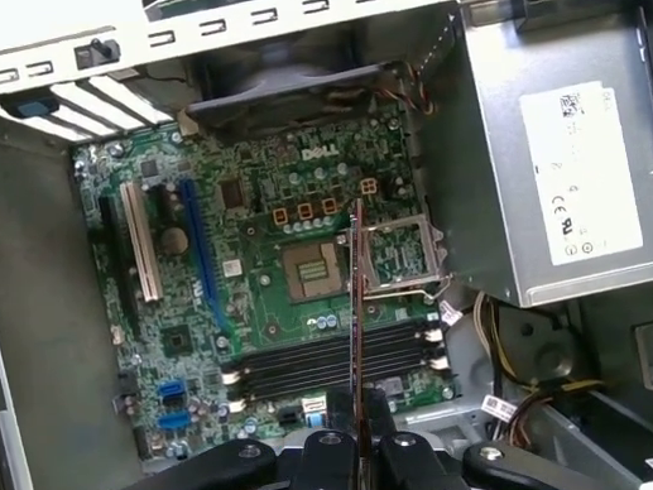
Measured from the camera, the grey power supply at (561, 182) is 227mm away.
From the viewpoint of this photo, point (353, 67) is 230mm away.
Checking point (384, 43) against point (643, 8), the one with less depth is point (643, 8).
Point (384, 43) lies at a distance from the grey power supply at (561, 182) of about 113mm.
